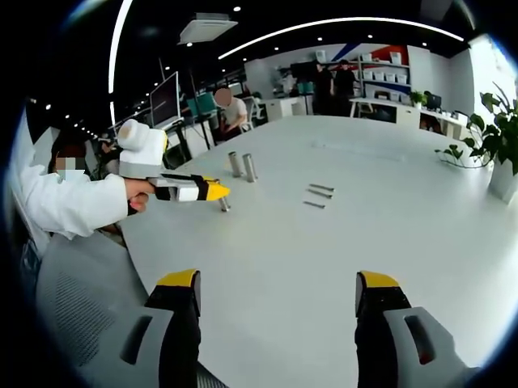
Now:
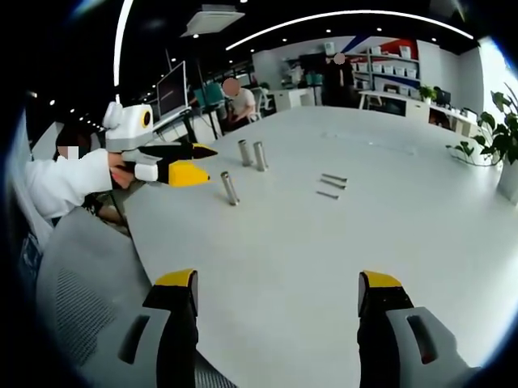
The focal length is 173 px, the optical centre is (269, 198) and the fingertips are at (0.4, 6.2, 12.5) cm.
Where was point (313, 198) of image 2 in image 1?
[301, 208]
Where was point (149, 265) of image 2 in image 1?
[143, 273]
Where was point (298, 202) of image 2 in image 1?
[286, 212]
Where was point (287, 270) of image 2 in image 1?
[278, 276]
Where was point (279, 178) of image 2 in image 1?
[269, 188]
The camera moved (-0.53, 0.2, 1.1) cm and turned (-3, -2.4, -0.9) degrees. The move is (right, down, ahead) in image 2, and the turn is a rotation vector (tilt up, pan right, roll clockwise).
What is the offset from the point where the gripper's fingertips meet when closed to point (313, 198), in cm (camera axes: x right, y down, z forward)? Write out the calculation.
Same point in image 1: (301, 208)
Lens distortion: small
Corrected for the turn = (301, 208) rotated by (3, 2.4, 0.9) degrees = (308, 200)
Disparity in x = 308 − 313 = -5 px, too small to triangulate
Depth ≈ 27.8 cm
Right of the camera ≈ 7.3 cm
Down from the camera ≈ 0.0 cm
From the fingertips = (right, down, depth) − fingertips = (7.3, 0.0, 27.8) − (0.4, 6.2, 12.5) = (6.9, -6.2, 15.3) cm
Between the fingers? no
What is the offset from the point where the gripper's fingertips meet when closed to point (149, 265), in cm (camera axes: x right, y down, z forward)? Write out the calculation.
Same point in image 1: (143, 273)
Lens distortion: too large to triangulate
Depth ≈ 21.6 cm
Right of the camera ≈ -19.6 cm
Down from the camera ≈ 11.0 cm
From the fingertips = (right, down, depth) − fingertips = (-19.6, 11.0, 21.6) − (0.4, 6.2, 12.5) = (-20.0, 4.8, 9.1) cm
Between the fingers? no
